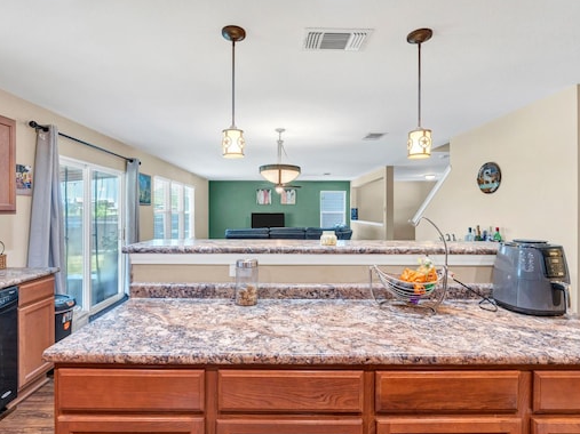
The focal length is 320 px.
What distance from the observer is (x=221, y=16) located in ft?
5.46

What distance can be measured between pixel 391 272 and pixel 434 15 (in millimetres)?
1382

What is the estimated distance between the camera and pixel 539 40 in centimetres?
195

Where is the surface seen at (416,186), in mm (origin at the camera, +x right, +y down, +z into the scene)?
(3995, -961, 10231)

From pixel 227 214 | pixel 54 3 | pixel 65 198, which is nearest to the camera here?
pixel 54 3

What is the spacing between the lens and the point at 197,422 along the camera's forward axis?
1.10 metres

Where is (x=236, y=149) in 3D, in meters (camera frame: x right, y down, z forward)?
(-0.35, -0.44, 2.07)

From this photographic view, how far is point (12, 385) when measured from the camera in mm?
2112

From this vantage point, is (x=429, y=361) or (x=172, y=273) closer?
(x=429, y=361)

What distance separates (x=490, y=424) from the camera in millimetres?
1134

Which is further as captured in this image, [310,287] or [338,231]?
[338,231]

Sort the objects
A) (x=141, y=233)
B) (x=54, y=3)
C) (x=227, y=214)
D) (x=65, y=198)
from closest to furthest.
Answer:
(x=54, y=3)
(x=65, y=198)
(x=141, y=233)
(x=227, y=214)

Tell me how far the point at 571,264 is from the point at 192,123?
377cm

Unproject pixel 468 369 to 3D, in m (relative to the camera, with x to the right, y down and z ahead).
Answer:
(0.62, 0.53, 1.13)

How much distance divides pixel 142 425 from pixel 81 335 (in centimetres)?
42

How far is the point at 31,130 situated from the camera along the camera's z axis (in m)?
2.92

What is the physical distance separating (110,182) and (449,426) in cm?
482

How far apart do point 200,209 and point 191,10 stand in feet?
25.6

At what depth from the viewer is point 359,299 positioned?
1744 millimetres

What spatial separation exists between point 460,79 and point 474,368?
219 centimetres

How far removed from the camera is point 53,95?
2.71 meters

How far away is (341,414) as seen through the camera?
112 centimetres

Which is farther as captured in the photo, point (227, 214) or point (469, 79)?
point (227, 214)
